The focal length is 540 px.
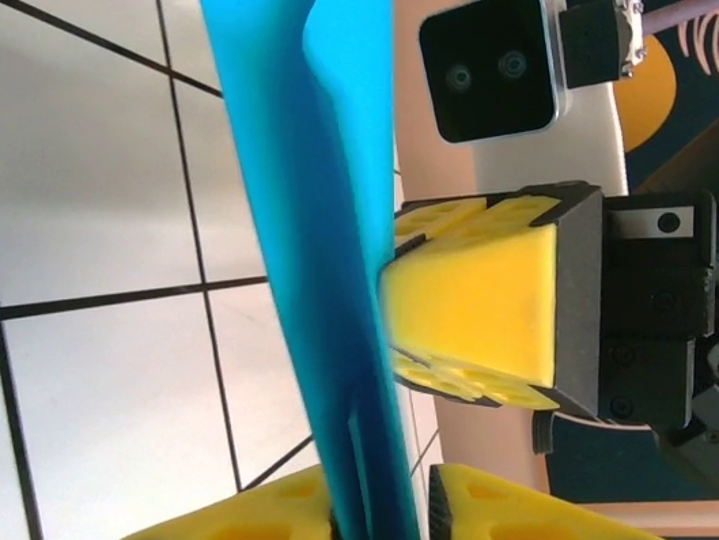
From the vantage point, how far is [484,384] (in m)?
0.12

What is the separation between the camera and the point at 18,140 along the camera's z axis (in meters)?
0.18

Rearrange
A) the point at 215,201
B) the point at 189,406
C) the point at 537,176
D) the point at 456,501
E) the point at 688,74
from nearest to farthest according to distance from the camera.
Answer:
the point at 456,501, the point at 537,176, the point at 189,406, the point at 215,201, the point at 688,74

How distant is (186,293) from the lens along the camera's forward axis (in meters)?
0.24

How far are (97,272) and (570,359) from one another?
0.16 metres

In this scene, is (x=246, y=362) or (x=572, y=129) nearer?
(x=572, y=129)

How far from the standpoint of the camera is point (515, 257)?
0.11m

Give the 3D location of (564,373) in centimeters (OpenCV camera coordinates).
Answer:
(4.6, 2.3, 11.6)

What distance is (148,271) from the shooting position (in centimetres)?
22.2

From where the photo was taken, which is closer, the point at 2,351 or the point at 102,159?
the point at 2,351

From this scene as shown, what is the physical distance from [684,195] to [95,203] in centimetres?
19.8

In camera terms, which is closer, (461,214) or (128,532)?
(461,214)

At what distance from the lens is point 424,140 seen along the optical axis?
67.4cm

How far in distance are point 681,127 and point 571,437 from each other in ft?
1.28

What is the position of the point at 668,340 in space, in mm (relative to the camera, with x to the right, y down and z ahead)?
(87, 20, 146)

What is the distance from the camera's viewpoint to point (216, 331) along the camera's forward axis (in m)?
0.26

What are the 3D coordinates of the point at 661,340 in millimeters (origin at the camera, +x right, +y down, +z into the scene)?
(85, 20, 147)

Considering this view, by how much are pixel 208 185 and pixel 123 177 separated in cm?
5.6

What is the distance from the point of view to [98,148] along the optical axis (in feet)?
0.68

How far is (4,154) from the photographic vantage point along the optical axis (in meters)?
0.17

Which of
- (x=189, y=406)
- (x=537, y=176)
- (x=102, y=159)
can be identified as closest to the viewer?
(x=537, y=176)

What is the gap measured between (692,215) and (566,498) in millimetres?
612

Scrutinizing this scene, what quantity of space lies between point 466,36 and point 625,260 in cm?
8.5
